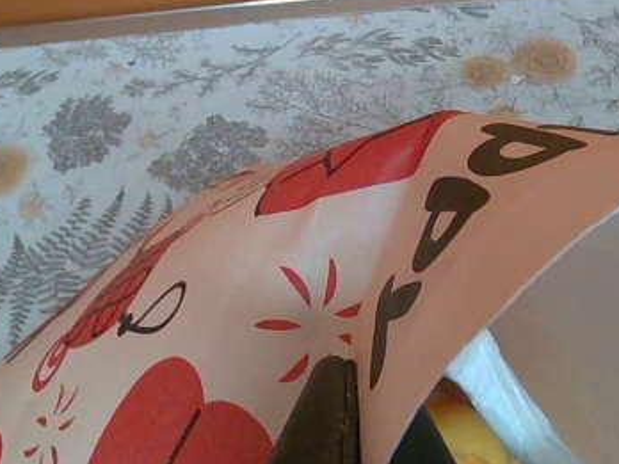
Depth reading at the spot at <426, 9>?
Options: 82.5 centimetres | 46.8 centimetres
46.8 centimetres

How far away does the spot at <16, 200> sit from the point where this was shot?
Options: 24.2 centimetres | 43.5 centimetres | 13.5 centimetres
43.5 centimetres

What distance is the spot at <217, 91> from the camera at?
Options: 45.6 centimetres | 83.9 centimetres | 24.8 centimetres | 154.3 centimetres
45.6 centimetres

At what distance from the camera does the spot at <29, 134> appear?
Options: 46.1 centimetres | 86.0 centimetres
46.1 centimetres

